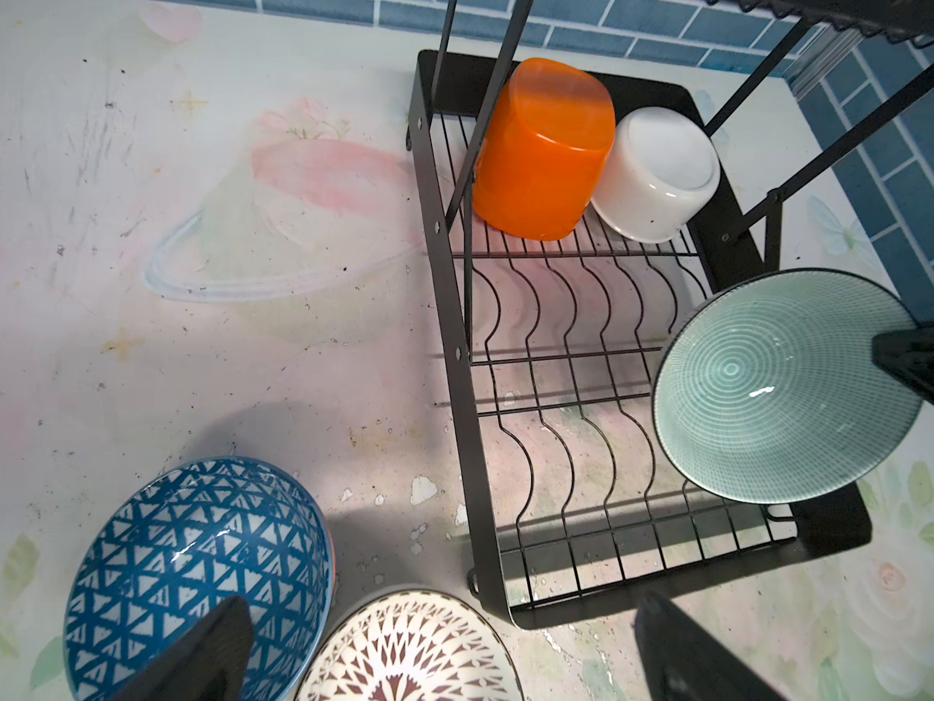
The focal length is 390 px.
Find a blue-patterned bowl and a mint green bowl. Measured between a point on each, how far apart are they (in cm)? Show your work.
Blue-patterned bowl: at (222, 531), depth ≈ 23.1 cm
Mint green bowl: at (779, 412), depth ≈ 22.4 cm
Offset across the image ≈ 32.8 cm
Depth offset = 23.1 − 22.4 = 0.7 cm
Straight-line distance = √(offset across the image² + depth offset²) = √(32.8² + 0.7²) = 32.8 cm
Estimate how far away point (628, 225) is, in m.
0.339
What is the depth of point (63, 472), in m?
0.245
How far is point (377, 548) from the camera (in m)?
0.269
